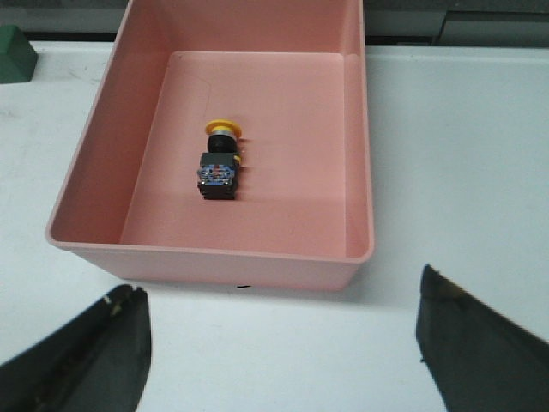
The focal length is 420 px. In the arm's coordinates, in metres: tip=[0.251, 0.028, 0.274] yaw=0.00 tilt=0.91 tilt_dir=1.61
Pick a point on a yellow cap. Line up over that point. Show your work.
Yellow cap: pixel (218, 124)
Going straight down, the gripper lands at: (302, 407)
Gap right in the picture ≈ -0.072 m
Gap up in the picture ≈ 0.258 m
Picture right, in the arm's axes = (cos(yaw), sin(yaw)) = (cos(0.00), sin(0.00)) = (1.000, 0.000)
Picture up, in the arm's axes = (-sin(yaw), cos(yaw)) = (0.000, 1.000)
Move = gap right · picture right + gap up · picture up = -0.072 · (1.000, 0.000) + 0.258 · (0.000, 1.000) = (-0.072, 0.258) m
New position = tip + move = (0.251, 0.028) + (-0.072, 0.258) = (0.179, 0.286) m
Distance to move = √((-0.072)² + 0.258²) = 0.268 m
Lined up before the move (within 0.02 m)? 0.268 ≥ 0.02, so no
